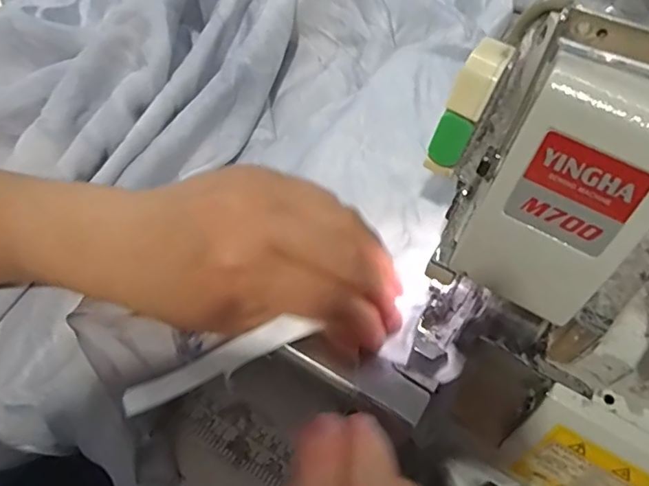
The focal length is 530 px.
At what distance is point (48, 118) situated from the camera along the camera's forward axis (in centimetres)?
37.3

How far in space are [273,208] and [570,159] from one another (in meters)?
0.112

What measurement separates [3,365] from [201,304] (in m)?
0.213

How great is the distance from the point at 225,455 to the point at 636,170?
11.13 inches

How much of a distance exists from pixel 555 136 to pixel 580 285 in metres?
0.054

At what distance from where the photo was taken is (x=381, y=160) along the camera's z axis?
11.71 inches

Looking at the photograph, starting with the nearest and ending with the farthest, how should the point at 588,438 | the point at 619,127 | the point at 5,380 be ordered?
the point at 619,127 < the point at 588,438 < the point at 5,380

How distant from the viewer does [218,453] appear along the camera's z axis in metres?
0.331

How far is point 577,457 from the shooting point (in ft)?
0.816

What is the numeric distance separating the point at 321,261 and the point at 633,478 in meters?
0.177

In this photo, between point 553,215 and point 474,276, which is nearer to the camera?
point 553,215

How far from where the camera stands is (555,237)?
166 millimetres

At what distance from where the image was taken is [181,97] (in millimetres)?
376

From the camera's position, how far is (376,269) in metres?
0.228

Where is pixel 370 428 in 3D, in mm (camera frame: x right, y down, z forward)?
(19, 76, 214)

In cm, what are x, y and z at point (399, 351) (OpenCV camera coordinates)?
(3.5, 5.1, 24.7)

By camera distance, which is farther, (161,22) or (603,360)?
(161,22)

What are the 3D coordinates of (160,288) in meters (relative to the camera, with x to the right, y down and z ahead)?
(-0.069, 0.019, 0.225)

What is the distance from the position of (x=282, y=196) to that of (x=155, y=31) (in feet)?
0.753

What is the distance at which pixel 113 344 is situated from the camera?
1.000 ft

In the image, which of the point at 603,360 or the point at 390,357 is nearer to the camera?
the point at 603,360

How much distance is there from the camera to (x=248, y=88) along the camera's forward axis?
0.386 meters

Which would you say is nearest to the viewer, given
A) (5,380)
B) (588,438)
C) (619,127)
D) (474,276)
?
(619,127)
